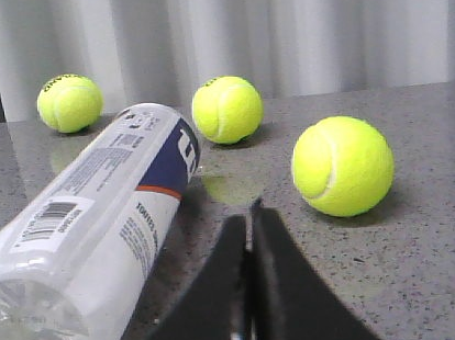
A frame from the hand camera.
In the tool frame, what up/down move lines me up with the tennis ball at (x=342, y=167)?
Move the gripper 8.4 cm down.

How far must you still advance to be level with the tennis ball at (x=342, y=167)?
20.5 cm more.

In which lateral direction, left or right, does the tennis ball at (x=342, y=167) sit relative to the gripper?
right

